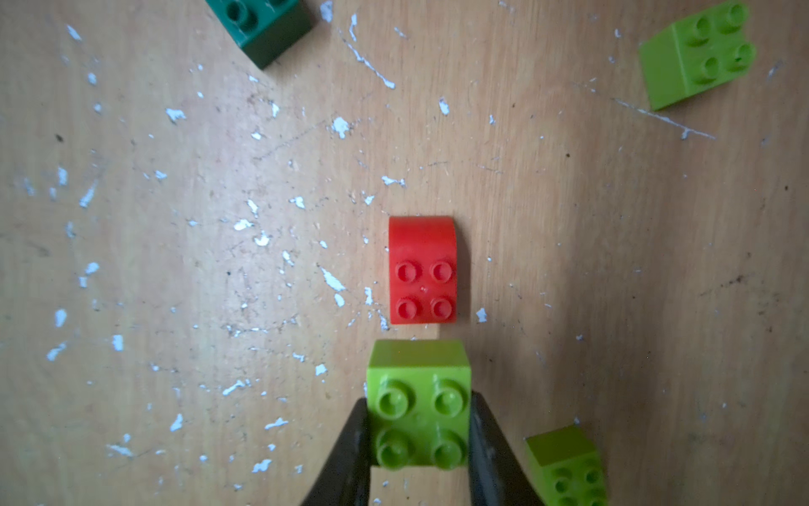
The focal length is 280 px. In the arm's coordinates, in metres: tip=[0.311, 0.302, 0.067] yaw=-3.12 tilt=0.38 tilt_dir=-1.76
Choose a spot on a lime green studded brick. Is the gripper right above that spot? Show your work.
Lime green studded brick: at (419, 373)
Where the gripper would land: (411, 412)
Error right in the image ≈ 0.001 m
Error up in the image ≈ 0.018 m
Image right, in the arm's axes = (cos(yaw), sin(yaw)) = (cos(-3.12), sin(-3.12)) = (-1.000, -0.022)
Image up, in the arm's axes = (-sin(yaw), cos(yaw)) = (0.022, -1.000)
Move = error right × image right + error up × image up = 0.001 × (-1.000, -0.022) + 0.018 × (0.022, -1.000) = (-0.001, -0.018) m
Target = tip + move = (0.311, 0.302) + (-0.001, -0.018) = (0.310, 0.284) m
Distance to move = √((-0.001)² + (-0.018)²) = 0.018 m
Lined up (within 0.02 m)? 0.018 < 0.02, so yes
